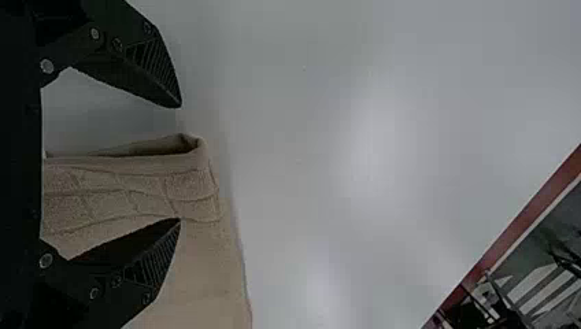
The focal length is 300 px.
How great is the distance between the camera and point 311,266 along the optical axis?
0.362 m

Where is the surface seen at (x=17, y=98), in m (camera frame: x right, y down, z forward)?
(-0.085, -0.020, 0.092)

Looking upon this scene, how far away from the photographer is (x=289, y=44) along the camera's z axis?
187mm

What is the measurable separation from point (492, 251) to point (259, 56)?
3442 mm

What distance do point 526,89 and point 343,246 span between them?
24.6 centimetres

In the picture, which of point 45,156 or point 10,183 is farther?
point 45,156

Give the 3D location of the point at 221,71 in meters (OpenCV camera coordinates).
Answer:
(-0.043, -0.056, 0.183)

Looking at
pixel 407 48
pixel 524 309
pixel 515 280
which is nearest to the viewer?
pixel 407 48

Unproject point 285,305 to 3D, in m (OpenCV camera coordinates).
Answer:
(-0.007, 0.194, 0.404)

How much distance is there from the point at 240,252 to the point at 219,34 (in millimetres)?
208

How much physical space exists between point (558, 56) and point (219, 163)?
0.313m

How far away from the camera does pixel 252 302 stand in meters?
0.372

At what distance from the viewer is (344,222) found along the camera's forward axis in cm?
32.4

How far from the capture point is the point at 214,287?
0.313 meters

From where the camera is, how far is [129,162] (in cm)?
19.0

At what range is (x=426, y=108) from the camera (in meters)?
0.255

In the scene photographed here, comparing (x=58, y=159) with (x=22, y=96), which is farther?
(x=58, y=159)

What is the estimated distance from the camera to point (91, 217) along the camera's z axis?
0.215m

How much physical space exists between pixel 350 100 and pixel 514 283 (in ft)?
15.451

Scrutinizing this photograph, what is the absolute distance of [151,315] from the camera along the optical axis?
1.034 ft

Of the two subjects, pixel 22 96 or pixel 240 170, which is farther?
pixel 240 170

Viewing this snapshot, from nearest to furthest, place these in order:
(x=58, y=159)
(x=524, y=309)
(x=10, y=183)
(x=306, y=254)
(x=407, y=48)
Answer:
(x=10, y=183), (x=58, y=159), (x=407, y=48), (x=306, y=254), (x=524, y=309)

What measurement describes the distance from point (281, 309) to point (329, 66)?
34.0cm
